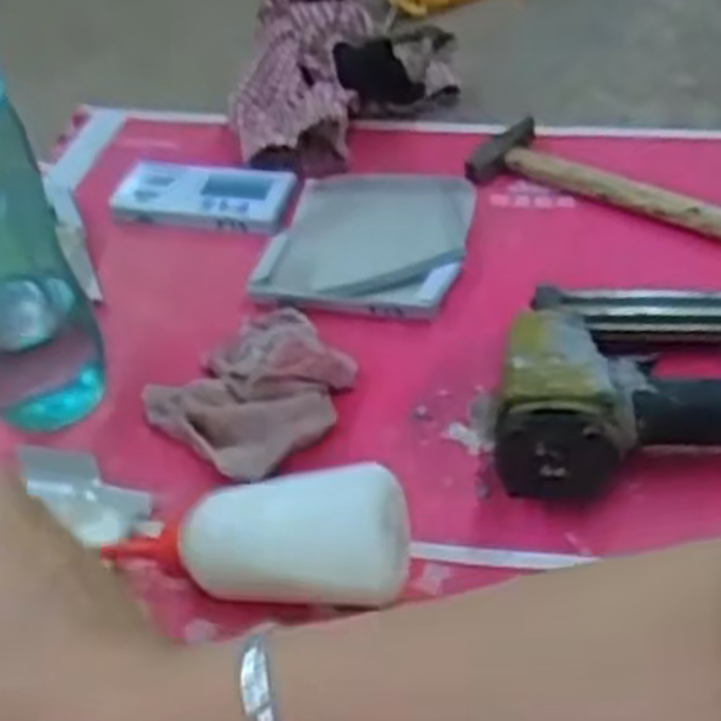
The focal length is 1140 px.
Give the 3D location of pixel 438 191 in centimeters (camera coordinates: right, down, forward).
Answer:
(5.4, -11.8, 79.9)

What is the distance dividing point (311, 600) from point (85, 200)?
1.365ft

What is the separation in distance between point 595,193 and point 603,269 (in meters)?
0.07

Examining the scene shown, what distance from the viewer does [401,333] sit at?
2.324 ft

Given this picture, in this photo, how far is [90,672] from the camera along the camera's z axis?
0.41 m

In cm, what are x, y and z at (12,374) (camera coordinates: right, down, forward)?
(-20.6, 0.8, 68.9)

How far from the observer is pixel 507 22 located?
0.99 metres

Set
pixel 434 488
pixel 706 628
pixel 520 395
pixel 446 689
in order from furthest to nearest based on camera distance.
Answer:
pixel 434 488, pixel 520 395, pixel 446 689, pixel 706 628

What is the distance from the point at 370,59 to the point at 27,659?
59.8 centimetres

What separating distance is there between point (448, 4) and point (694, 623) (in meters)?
0.83

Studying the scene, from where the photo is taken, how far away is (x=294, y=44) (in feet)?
3.09

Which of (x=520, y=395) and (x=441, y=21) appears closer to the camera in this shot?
(x=520, y=395)

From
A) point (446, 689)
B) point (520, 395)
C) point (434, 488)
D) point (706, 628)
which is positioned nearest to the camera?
point (706, 628)

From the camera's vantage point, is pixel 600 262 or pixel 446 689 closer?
pixel 446 689

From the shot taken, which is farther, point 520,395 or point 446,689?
point 520,395

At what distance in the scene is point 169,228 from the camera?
2.679ft

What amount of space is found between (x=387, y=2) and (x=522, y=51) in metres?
0.14

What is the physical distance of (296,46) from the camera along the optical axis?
94.3cm

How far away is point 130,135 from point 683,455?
1.737 ft

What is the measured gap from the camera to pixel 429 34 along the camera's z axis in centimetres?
98.0

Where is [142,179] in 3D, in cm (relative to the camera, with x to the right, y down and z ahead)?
(-15.7, -13.1, 83.9)

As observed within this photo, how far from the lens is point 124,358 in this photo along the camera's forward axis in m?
0.71

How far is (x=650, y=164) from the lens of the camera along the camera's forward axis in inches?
35.17
